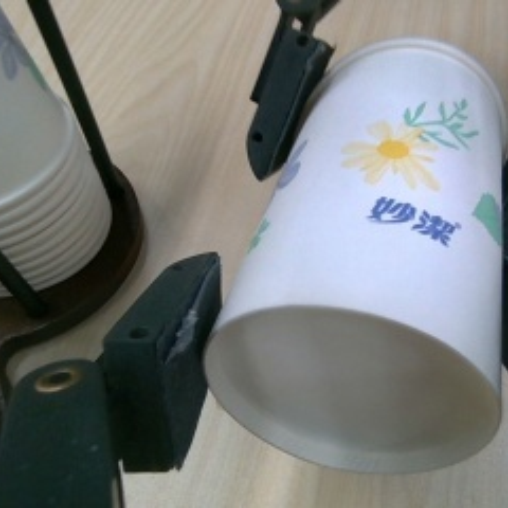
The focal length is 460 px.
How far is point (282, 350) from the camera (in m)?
0.080
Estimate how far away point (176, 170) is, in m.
0.246
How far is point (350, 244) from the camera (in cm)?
7.7
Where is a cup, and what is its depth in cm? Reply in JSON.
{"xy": [365, 276], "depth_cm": 7.3}
